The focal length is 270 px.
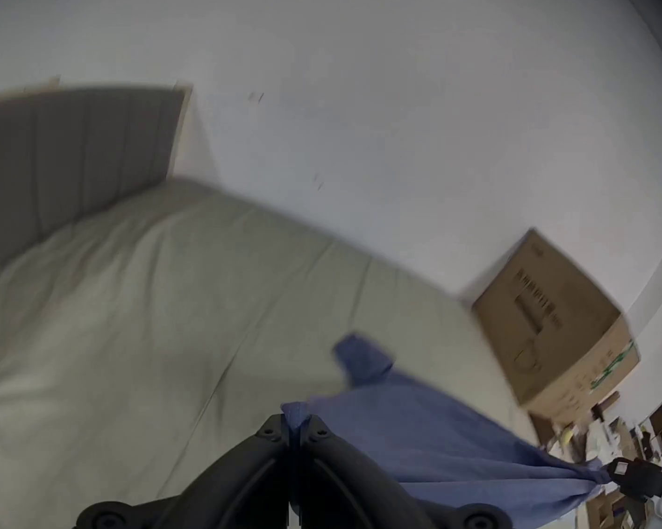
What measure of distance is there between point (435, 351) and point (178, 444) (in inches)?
26.63

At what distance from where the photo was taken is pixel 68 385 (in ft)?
0.679

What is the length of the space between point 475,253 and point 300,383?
3.337ft

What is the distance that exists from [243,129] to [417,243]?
2.700 ft

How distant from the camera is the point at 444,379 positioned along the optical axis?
0.611 m

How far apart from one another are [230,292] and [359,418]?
13.72 inches

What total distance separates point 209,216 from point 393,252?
734 millimetres

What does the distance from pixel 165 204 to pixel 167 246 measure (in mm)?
259

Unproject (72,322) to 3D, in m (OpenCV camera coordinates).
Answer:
(-0.411, 0.078, 0.279)

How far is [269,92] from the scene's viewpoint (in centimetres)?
82.5

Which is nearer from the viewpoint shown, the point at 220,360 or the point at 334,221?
the point at 220,360

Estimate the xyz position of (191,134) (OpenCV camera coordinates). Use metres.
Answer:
(-0.527, -0.539, 0.884)

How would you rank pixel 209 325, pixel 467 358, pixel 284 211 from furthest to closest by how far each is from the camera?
pixel 284 211, pixel 467 358, pixel 209 325

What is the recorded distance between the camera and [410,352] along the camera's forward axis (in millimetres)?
638

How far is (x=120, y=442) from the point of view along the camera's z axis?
0.650 ft

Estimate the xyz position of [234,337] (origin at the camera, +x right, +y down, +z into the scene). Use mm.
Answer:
(-168, 127, 429)

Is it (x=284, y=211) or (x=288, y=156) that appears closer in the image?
(x=288, y=156)

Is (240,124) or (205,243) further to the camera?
(240,124)

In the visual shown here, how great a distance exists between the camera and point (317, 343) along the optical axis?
1.687 feet

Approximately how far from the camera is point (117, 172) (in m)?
0.585

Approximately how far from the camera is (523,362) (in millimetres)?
783

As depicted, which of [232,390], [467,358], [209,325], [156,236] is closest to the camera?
[232,390]

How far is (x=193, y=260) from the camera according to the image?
1.796ft
